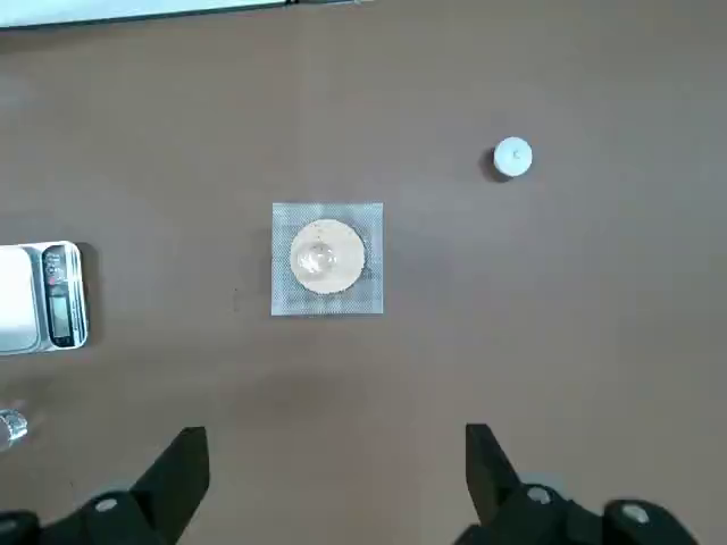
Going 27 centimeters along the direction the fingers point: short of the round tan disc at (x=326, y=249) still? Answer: yes
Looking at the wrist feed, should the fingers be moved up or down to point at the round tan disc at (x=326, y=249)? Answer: up
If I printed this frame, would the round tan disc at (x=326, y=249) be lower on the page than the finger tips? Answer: no
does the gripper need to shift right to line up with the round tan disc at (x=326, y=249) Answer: no
